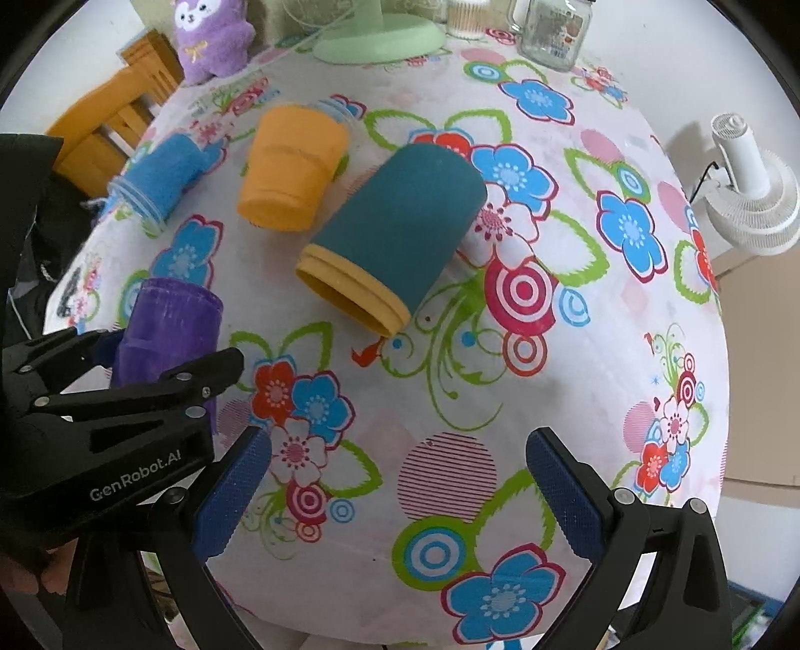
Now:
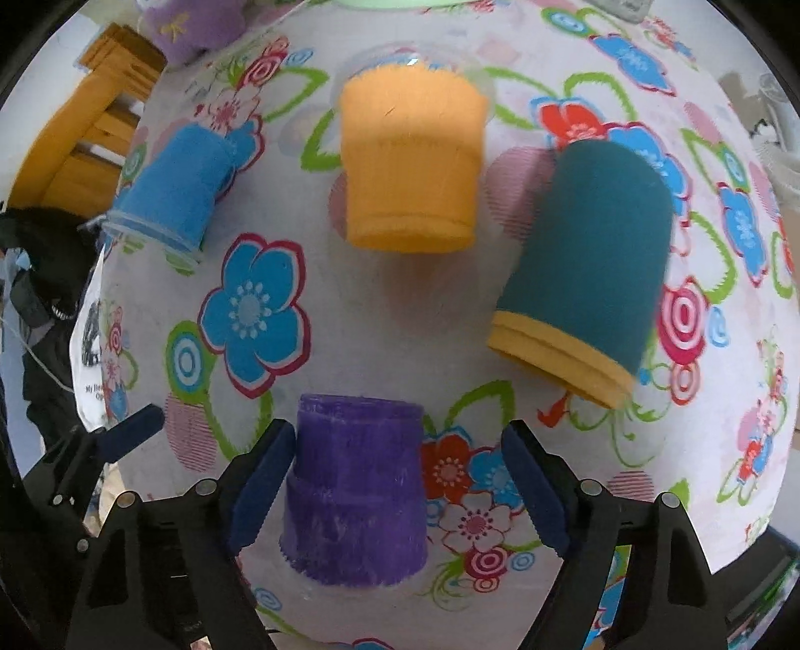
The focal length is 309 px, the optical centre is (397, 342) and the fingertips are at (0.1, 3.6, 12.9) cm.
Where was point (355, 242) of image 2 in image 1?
[247, 216]
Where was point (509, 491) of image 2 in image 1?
[324, 423]
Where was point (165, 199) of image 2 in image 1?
[149, 177]
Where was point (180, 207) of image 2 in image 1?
[157, 185]
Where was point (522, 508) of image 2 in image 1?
[336, 443]
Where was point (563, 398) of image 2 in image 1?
[377, 343]
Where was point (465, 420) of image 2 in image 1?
[294, 350]
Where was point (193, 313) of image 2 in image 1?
[148, 264]
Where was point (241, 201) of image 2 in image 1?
[199, 193]
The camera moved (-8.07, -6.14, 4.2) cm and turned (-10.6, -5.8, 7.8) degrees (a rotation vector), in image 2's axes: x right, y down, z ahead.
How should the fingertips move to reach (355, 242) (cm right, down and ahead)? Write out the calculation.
In image 1: (247, 216)
Lens distortion: too large to triangulate
Depth ≈ 12.5 cm
Right of the camera ≈ -1.8 cm
Down from the camera ≈ -4.2 cm
Offset = (right, down, depth) - fingertips = (-1.8, -4.2, 12.5) - (0.1, 3.6, 12.9) = (-1.9, -7.8, -0.4) cm
Between the fingers? no
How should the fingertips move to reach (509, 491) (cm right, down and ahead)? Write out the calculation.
In image 1: (324, 423)
Lens distortion: too large to triangulate
Depth ≈ 14.4 cm
Right of the camera ≈ 6.0 cm
Down from the camera ≈ 8.0 cm
Offset = (right, down, depth) - fingertips = (6.0, 8.0, 14.4) - (0.1, 3.6, 12.9) = (5.9, 4.4, 1.5) cm
Between the fingers? no
